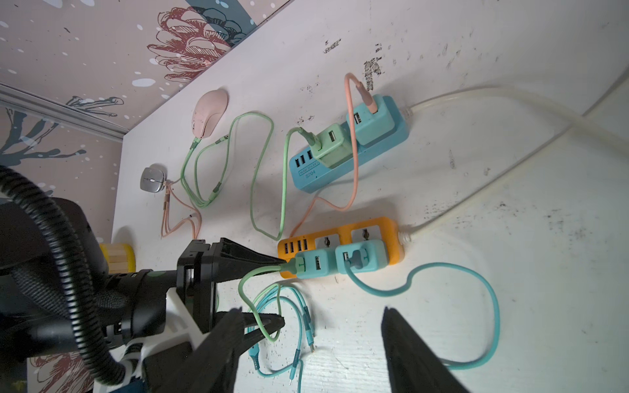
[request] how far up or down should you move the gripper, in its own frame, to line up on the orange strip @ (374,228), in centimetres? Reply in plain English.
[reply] For the arm to point straight at the orange strip @ (374,228), its up/down shift in the gripper's frame is 5.4 centimetres down.
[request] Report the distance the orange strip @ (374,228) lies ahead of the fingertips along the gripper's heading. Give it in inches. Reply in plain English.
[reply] Only counting the approach direction, the orange strip @ (374,228) is forward of the fingertip plane by 5.6 inches.
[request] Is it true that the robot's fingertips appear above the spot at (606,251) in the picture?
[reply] No.
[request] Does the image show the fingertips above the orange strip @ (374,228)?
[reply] No.
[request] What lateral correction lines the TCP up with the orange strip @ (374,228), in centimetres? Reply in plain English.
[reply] Laterally, the orange strip @ (374,228) lies away from the gripper tips by 6.7 centimetres to the right.
